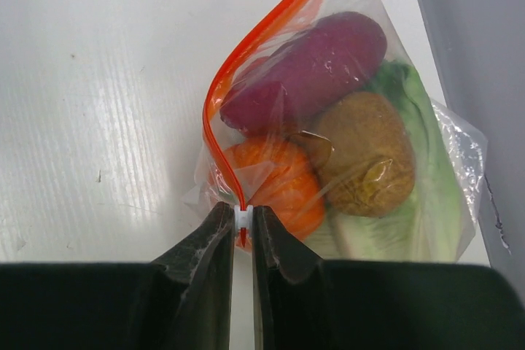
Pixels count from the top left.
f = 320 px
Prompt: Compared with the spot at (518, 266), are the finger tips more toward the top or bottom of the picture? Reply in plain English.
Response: The finger tips are closer to the top edge than the spot at (518, 266).

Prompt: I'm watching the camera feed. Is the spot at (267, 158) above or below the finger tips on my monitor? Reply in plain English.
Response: In the shot, the spot at (267, 158) is above the finger tips.

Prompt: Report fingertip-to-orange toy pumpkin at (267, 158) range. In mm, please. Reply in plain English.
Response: I estimate 28 millimeters.

